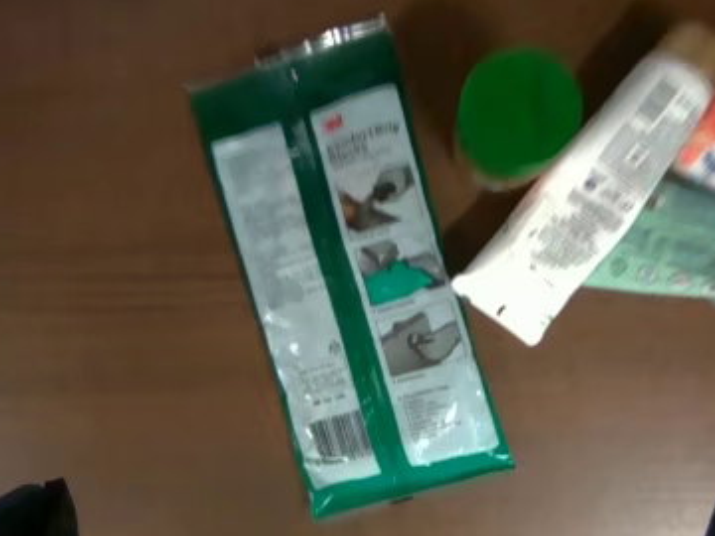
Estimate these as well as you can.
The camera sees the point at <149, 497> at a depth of 44.6cm.
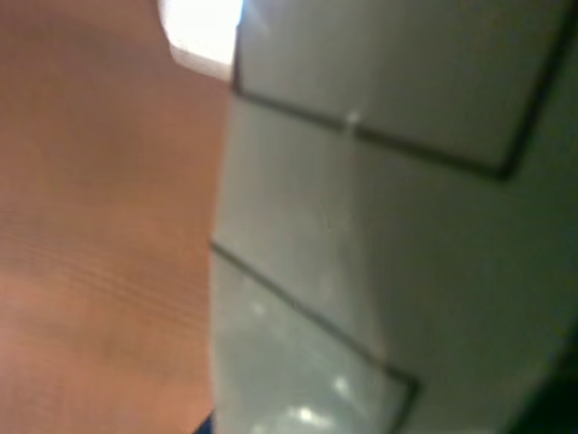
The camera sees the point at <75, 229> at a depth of 40.2cm.
